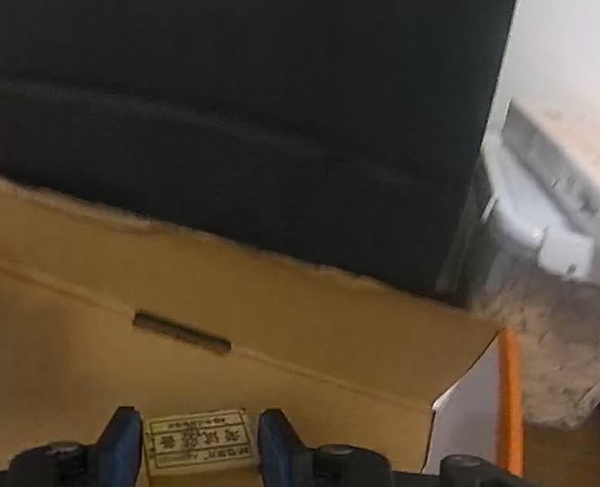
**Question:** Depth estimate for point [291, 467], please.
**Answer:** 10.3 centimeters.

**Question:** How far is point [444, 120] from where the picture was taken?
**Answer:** 22.8 centimeters.

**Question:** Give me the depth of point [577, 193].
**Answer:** 24.1 centimeters.

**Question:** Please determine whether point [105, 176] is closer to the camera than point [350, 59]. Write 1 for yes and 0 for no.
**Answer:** 0

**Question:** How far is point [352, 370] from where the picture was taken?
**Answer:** 29.9 centimeters.

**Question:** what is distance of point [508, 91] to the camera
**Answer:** 32.5 centimeters.

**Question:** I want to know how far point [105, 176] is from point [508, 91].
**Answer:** 23.4 centimeters.

